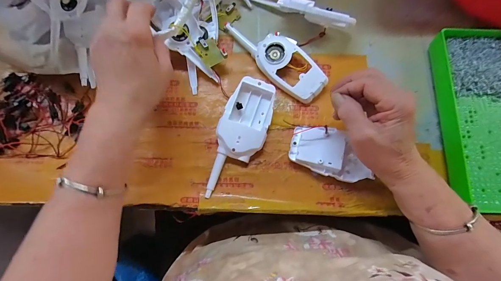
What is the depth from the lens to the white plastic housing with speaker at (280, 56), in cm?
37.3
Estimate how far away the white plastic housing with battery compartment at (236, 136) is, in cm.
34.5
